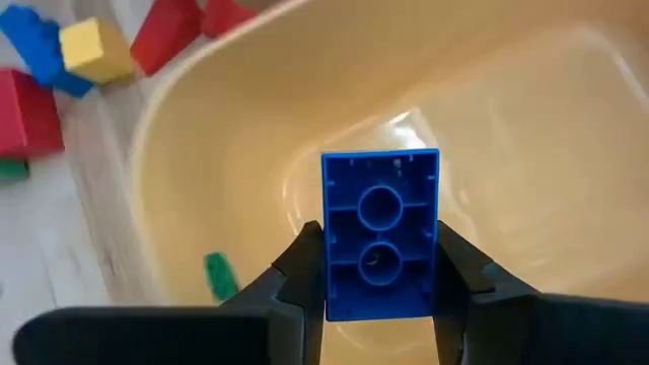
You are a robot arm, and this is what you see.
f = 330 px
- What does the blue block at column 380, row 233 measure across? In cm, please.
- ~2.9 cm
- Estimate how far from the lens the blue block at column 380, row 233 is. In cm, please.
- ~9.0 cm
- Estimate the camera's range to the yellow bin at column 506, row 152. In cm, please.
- ~20.8 cm
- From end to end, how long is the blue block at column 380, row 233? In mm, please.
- ~44 mm
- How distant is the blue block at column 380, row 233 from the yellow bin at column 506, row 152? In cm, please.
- ~15.8 cm
